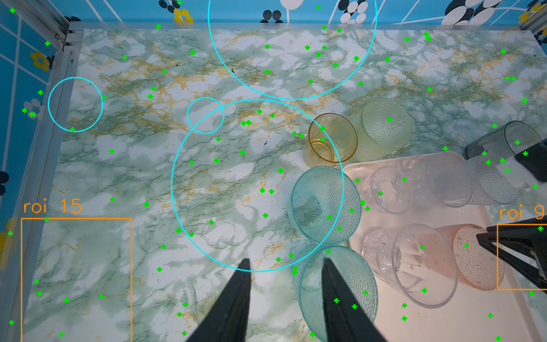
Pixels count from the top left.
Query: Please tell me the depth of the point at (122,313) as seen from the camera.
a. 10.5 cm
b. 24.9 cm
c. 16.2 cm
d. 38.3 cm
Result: b
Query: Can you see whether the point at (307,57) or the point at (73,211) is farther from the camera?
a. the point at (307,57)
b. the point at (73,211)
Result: a
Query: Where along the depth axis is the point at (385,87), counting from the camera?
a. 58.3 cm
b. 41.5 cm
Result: b
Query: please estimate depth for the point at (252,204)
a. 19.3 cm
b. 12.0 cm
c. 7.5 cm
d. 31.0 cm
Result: d
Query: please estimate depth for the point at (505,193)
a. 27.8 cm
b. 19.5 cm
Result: a
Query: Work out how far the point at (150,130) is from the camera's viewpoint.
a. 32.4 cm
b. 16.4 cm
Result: a
